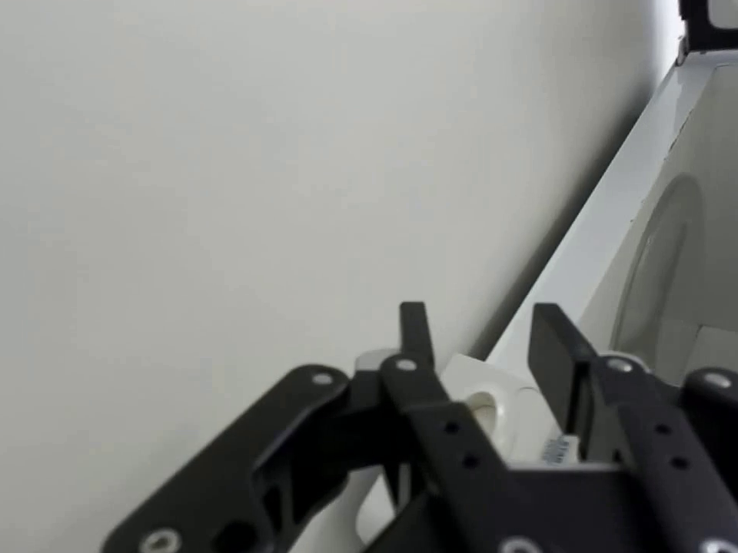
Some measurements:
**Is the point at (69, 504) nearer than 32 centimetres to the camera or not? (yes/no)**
Yes

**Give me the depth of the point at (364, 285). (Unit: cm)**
Maybe 24.4 centimetres.

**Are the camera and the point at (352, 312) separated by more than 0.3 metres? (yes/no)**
No

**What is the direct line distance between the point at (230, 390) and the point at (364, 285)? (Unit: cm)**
I'd say 7.4 centimetres.

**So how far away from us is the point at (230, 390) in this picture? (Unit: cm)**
Roughly 20.0 centimetres.

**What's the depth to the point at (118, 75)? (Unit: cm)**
Somewhere near 14.6 centimetres.

